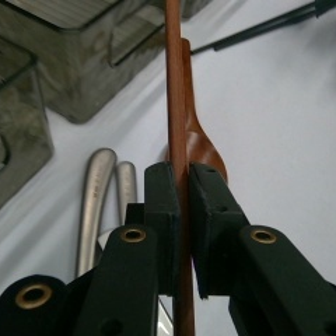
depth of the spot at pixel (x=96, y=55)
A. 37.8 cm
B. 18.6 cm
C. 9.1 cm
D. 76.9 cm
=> B
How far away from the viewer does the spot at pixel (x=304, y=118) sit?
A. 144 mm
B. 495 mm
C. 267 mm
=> C
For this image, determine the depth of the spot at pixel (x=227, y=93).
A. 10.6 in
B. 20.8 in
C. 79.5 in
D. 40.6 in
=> A
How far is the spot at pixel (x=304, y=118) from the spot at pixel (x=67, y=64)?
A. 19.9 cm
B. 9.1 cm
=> A
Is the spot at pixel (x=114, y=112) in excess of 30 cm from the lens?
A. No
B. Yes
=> A
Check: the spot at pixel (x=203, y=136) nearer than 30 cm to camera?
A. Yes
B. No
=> A
